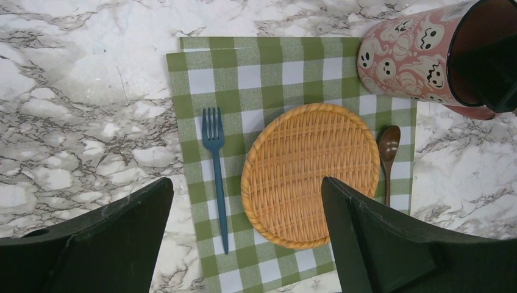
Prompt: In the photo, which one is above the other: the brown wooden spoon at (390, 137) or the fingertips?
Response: The brown wooden spoon at (390, 137) appears above the fingertips in the photo.

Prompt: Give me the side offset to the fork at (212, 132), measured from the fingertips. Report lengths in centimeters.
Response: Roughly 4.4 centimeters to the left.

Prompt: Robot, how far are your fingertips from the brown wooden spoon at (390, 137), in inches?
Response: roughly 10.1 inches

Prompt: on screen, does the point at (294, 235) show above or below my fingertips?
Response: The point at (294, 235) appears below the fingertips in the picture.

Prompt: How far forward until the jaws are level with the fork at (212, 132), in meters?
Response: Close to 0.114 meters.

